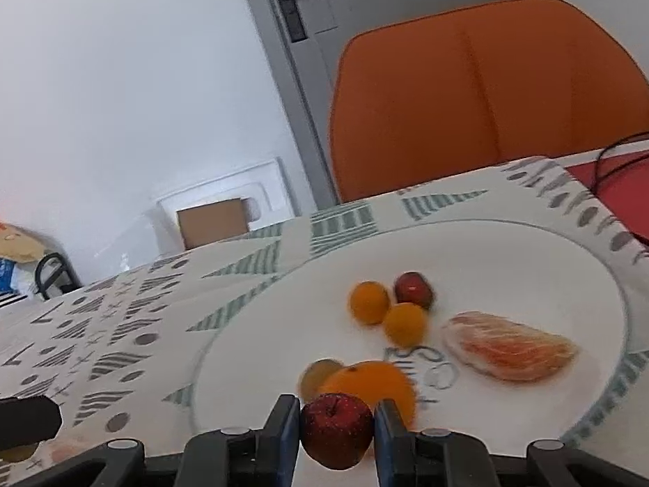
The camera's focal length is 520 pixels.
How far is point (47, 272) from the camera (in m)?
1.686
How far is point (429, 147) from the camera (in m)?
0.687
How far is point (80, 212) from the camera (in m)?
1.734
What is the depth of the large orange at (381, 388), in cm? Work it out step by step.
Real size ~ 3.5 cm
Edges: (337, 371), (415, 402)
Size in the image = sqrt((415 - 337)**2 + (402 - 371)**2) = 84 px
Distance = focal length * real size / size in the image = 520 * 3.5 / 84 = 21.7 cm
